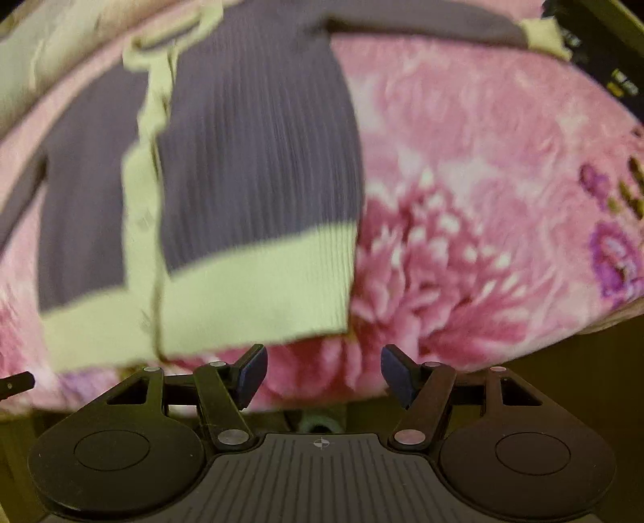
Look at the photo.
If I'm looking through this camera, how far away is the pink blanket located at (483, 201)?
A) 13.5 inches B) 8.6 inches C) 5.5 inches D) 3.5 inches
B
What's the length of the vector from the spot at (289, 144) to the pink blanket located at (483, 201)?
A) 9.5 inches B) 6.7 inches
B
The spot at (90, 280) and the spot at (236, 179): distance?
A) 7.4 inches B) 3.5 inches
A
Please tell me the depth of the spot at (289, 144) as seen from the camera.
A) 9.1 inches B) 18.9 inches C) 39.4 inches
A
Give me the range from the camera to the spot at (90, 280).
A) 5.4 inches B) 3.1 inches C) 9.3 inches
C
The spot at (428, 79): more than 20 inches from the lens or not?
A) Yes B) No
B
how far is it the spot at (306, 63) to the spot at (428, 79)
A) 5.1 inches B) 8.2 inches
A
